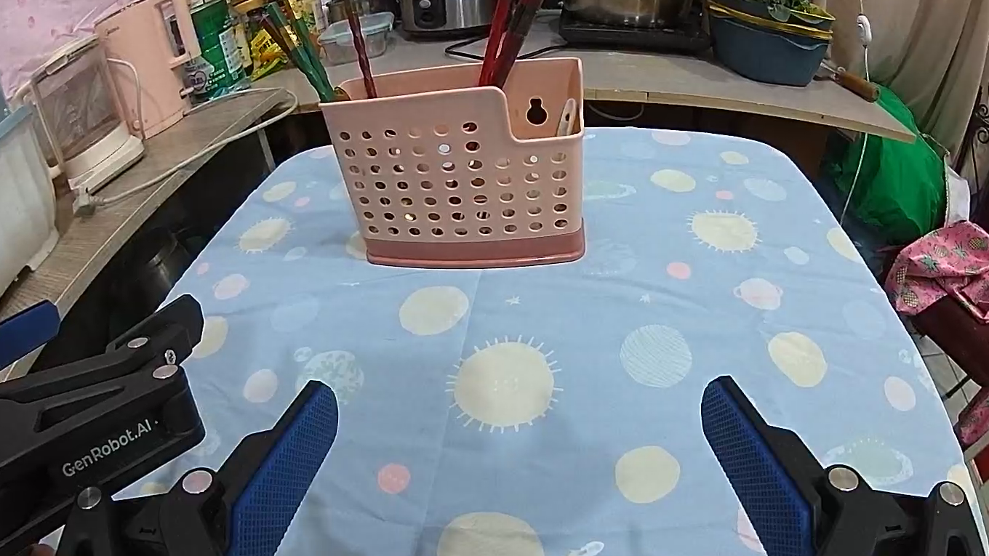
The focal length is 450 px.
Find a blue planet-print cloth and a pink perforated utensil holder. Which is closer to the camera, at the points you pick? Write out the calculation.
Blue planet-print cloth: at (518, 530), depth ≈ 20.1 cm
Pink perforated utensil holder: at (458, 173), depth ≈ 30.9 cm
Compare the depths: 20.1 < 30.9
Closer: blue planet-print cloth
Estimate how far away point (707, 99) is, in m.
0.568
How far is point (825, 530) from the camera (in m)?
0.054
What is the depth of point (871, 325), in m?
0.274
